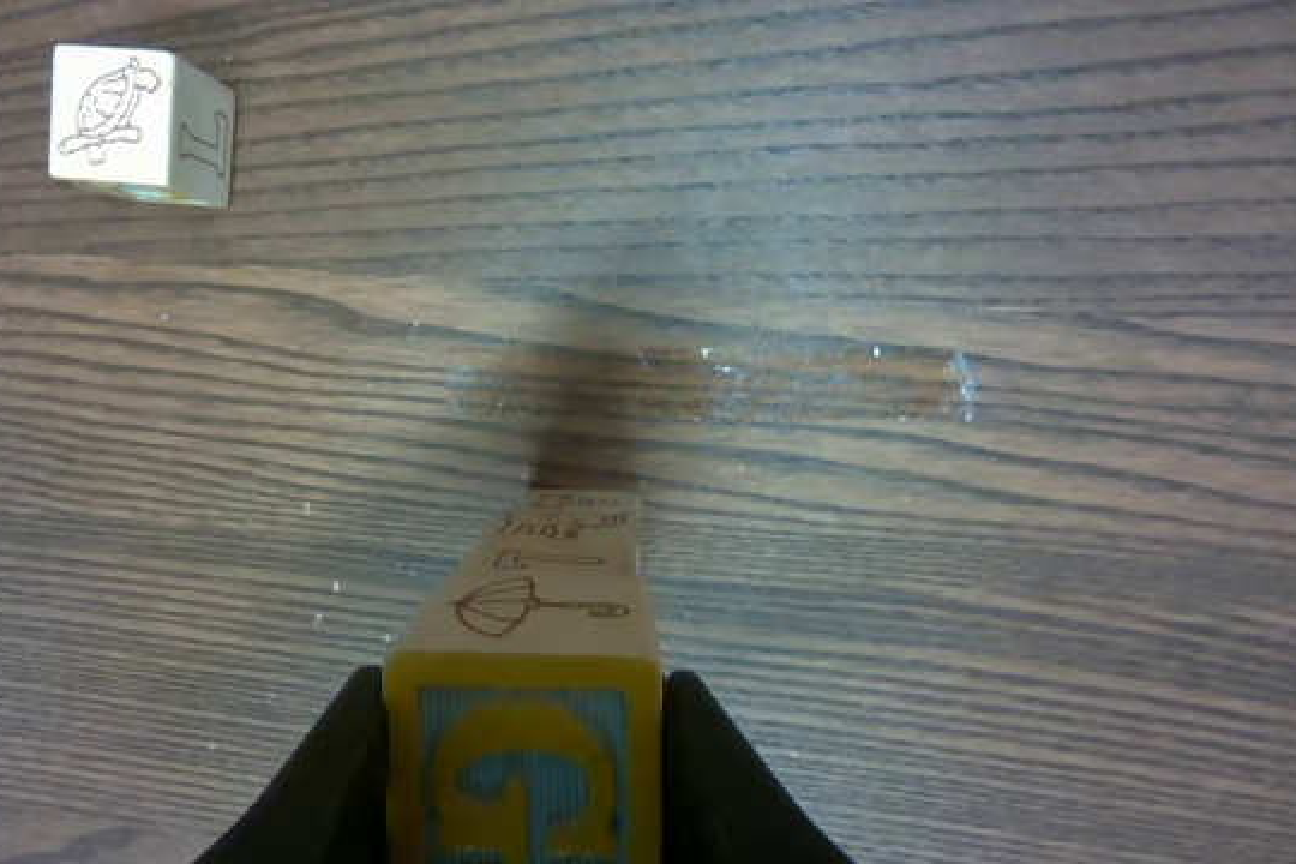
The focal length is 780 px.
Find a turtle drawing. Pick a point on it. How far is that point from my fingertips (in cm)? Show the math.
Where the fingertips would meet: pixel (550, 714), depth ≈ 9.5 cm
Turtle drawing: pixel (109, 104), depth ≈ 17.8 cm
Forward = object depth − fingertip depth = 17.8 − 9.5 = 8.3 cm
Right of the fingertips ≈ -10.2 cm
Down from the fingertips ≈ -11.0 cm
Distance = √(forward² + right² + down²) = √(8.3² + (-10.2)² + (-11.0)²) = 17.1 cm
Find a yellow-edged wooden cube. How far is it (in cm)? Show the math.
Position in the image: (524, 661)
Edges: (385, 678), (661, 678)
Size in pixels = 661 − 385 = 276 px
Physical size ≈ 2.9 cm
Depth = focal length × physical size ÷ size in pixels = 780 × 2.9 ÷ 276 = 8.2 cm
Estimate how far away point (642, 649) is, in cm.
8.3
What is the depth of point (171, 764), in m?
0.224
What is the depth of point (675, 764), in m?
0.077
